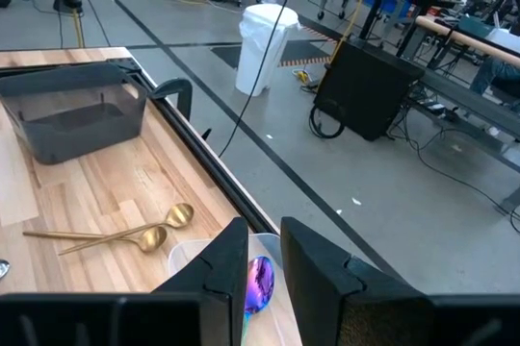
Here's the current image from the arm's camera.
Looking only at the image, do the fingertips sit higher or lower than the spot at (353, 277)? Higher
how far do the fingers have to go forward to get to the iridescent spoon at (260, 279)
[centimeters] About 20.2 cm
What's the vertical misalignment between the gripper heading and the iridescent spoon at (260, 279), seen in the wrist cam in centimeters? Down 18.6 cm
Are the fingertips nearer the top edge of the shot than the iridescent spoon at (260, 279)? Yes
